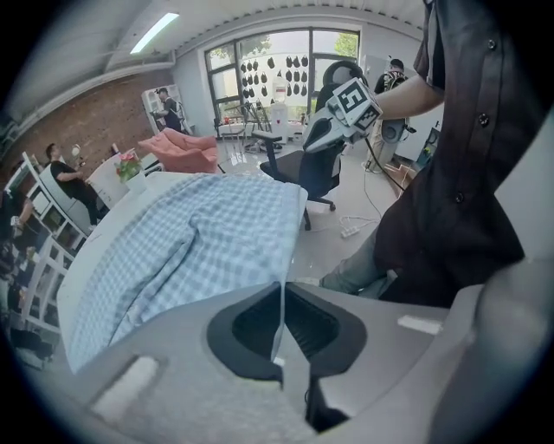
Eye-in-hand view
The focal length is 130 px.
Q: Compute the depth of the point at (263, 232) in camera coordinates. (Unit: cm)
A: The point at (263, 232) sits about 22.3 centimeters away.
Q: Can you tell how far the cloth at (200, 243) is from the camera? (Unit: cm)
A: About 20.8 centimeters.
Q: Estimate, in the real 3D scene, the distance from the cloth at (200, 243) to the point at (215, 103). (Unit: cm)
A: Just about 444.5 centimeters.
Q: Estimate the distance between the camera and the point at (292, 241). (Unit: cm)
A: Approximately 20.9 centimeters.
